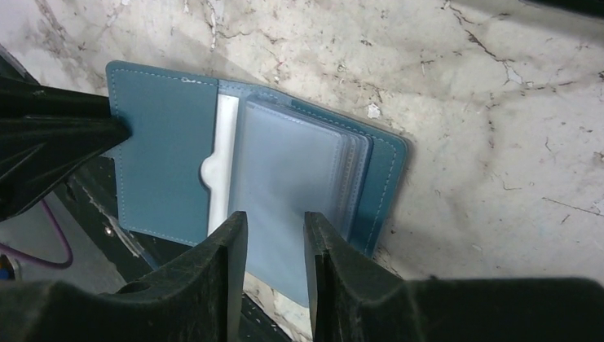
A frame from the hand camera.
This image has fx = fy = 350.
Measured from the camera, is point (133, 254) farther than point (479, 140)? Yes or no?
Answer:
yes
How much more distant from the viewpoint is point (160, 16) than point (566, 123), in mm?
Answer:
around 102 millimetres
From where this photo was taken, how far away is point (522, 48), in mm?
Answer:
around 111 millimetres
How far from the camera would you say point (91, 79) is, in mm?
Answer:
around 285 millimetres
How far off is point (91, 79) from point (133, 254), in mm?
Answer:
around 158 millimetres
